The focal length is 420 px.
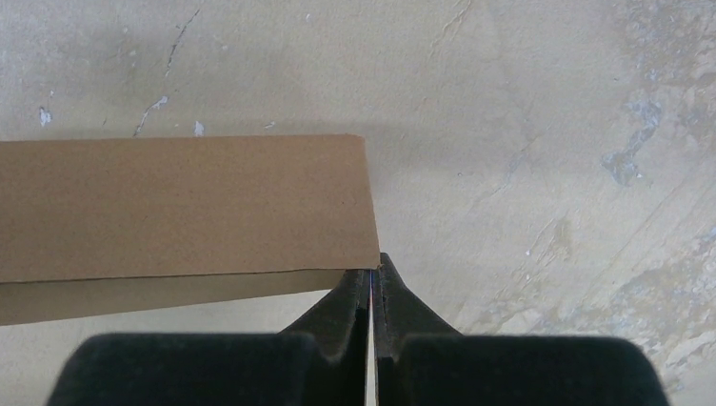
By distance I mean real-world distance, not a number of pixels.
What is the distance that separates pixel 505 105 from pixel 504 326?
0.159m

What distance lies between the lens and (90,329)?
0.245 meters

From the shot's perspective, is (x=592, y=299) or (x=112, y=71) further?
(x=592, y=299)

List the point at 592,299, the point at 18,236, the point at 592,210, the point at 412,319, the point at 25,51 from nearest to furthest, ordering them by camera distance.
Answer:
1. the point at 412,319
2. the point at 18,236
3. the point at 25,51
4. the point at 592,210
5. the point at 592,299

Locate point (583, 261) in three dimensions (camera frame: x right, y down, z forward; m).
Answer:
(0.165, 0.043, 0.293)

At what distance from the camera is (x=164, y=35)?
0.685 ft

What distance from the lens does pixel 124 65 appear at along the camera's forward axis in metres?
0.210

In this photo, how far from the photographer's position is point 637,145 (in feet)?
0.896

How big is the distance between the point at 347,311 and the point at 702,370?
0.429 meters

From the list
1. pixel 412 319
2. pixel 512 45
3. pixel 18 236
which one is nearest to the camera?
pixel 412 319

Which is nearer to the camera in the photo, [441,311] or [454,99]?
[454,99]

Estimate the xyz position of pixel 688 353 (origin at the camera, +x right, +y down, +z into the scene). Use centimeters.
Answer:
(29.1, 13.2, 34.3)

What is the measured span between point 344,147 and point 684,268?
0.317m

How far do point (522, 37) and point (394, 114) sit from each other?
8.7 centimetres

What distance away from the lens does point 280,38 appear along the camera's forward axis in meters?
0.218

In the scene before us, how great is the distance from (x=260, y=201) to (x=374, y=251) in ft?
0.136

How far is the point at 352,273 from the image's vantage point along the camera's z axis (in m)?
0.122

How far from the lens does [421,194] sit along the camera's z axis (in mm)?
256

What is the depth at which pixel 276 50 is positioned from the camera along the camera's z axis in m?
0.219

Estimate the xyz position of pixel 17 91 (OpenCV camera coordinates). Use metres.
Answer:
(-0.163, -0.053, 0.205)

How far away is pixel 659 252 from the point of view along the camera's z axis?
30.4cm

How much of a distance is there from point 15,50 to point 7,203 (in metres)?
0.104

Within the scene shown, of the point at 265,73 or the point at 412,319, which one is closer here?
the point at 412,319
